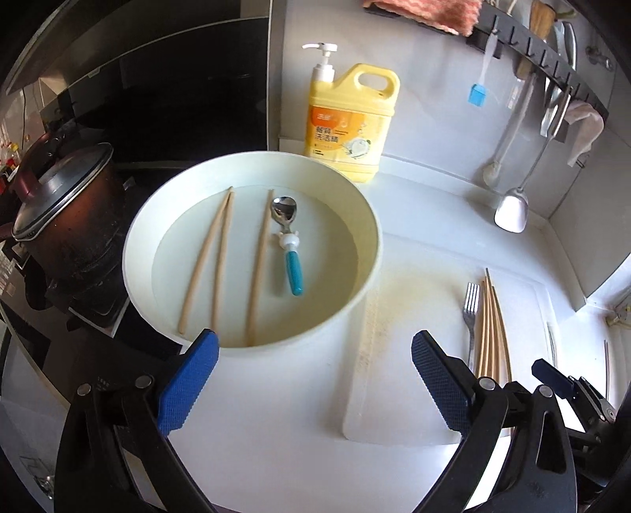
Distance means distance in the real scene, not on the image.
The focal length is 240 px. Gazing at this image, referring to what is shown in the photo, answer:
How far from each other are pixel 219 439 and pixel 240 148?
44.9cm

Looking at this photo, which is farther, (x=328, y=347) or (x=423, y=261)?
(x=423, y=261)

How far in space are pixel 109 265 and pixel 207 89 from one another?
1.054ft

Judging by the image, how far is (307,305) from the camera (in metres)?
0.25

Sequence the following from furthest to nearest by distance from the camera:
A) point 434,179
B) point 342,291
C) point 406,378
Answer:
point 434,179, point 342,291, point 406,378

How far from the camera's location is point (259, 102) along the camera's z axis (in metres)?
0.33

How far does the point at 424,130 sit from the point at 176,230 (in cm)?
46.9

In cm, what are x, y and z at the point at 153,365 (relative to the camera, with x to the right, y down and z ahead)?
(-18.2, 11.3, 21.0)

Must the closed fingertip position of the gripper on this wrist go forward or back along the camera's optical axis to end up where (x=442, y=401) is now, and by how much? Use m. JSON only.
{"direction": "back", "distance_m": 0.058}

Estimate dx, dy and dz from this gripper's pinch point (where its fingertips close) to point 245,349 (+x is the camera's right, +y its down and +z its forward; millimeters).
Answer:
(-50, 26, 31)

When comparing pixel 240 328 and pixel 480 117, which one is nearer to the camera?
pixel 240 328

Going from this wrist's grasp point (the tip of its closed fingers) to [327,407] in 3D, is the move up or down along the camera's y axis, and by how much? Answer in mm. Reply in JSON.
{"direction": "down", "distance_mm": 104}

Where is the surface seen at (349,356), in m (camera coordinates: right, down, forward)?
(0.035, 0.096, 0.239)

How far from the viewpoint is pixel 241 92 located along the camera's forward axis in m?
0.31

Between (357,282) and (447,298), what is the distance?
0.13 metres

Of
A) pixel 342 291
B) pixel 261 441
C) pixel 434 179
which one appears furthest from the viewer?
pixel 434 179

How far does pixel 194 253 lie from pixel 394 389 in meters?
0.28

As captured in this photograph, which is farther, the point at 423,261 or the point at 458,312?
the point at 423,261

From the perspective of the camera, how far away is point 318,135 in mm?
355

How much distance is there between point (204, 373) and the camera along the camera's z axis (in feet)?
0.29

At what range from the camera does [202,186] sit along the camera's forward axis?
12.60 inches

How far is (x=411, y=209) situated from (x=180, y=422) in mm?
433

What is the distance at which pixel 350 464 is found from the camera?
0.17 meters

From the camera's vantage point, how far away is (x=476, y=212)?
435mm

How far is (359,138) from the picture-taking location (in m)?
0.35

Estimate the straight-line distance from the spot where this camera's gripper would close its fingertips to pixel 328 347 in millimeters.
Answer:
126

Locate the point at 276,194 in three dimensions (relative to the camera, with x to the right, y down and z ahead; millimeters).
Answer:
(-59, -104, 350)
